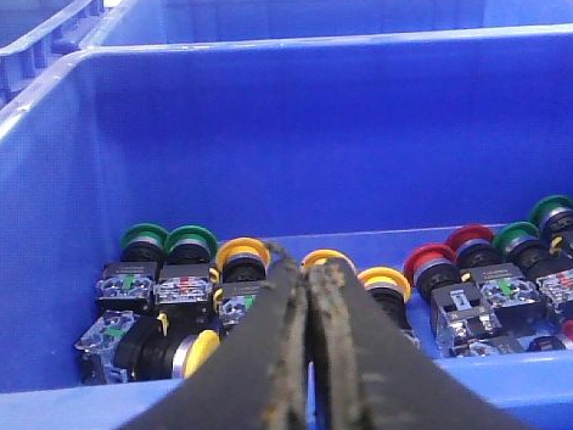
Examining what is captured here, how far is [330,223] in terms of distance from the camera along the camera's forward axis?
476 millimetres

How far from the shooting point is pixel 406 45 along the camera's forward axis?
407mm

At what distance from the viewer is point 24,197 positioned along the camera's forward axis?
0.977 ft

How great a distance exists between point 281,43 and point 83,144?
0.147m

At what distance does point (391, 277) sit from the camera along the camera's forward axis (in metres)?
0.394

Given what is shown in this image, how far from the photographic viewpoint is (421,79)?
0.420 m

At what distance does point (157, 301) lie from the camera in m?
0.379

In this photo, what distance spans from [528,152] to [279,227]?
20.1 centimetres

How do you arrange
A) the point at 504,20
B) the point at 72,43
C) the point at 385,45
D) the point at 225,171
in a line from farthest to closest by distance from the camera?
the point at 504,20
the point at 72,43
the point at 225,171
the point at 385,45

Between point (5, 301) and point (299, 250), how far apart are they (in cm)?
23.5

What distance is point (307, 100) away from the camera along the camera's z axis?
42.2 cm

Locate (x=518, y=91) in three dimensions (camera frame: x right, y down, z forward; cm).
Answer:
(17.0, -9.0, 43.0)

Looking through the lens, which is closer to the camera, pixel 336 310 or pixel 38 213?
pixel 336 310

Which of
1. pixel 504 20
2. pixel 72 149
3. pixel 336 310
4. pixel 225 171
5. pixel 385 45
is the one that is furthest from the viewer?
pixel 504 20

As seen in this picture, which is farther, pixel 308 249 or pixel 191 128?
pixel 308 249

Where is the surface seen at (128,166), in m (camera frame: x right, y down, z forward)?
(-0.114, -0.035, 0.437)

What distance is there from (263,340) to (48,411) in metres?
0.105

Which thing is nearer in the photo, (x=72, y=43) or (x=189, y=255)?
(x=189, y=255)

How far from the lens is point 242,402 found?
69 millimetres

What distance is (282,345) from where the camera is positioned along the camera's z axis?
0.083 meters

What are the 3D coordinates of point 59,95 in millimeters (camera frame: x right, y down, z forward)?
(-132, -70, 351)

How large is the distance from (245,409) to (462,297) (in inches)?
12.66

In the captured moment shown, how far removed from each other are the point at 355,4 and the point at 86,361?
484mm
